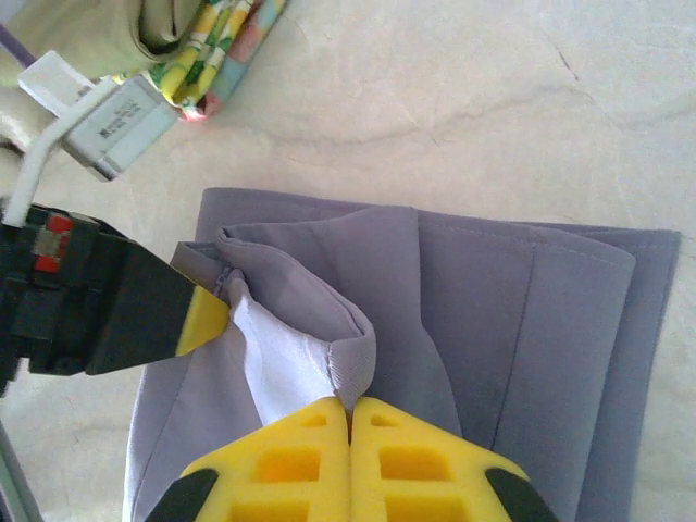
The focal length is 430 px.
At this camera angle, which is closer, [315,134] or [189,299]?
[189,299]

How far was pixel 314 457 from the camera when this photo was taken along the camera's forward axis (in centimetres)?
7.1

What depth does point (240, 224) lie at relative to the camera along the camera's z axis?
0.25 metres

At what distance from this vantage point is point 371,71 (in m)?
0.25

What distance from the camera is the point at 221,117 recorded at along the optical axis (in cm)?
31.3

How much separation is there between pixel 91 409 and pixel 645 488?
0.35 m

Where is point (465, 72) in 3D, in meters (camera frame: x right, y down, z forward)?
(0.064, -0.099, 0.222)

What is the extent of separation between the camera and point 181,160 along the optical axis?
328 mm

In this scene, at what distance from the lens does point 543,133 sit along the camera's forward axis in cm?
19.7

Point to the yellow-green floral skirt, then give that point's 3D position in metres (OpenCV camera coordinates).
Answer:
(234, 37), at (-0.075, -0.155, 0.291)

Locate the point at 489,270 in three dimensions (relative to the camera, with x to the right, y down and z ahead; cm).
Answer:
(6.6, 0.3, 19.1)

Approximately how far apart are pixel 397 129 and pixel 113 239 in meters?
0.15

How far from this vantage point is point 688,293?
16.0 cm

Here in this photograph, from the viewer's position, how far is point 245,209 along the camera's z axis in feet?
0.90

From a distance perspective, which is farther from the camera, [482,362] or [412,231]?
[412,231]

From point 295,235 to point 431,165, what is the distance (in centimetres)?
8.1

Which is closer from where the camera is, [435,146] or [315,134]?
[435,146]

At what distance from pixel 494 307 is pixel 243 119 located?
0.22 metres
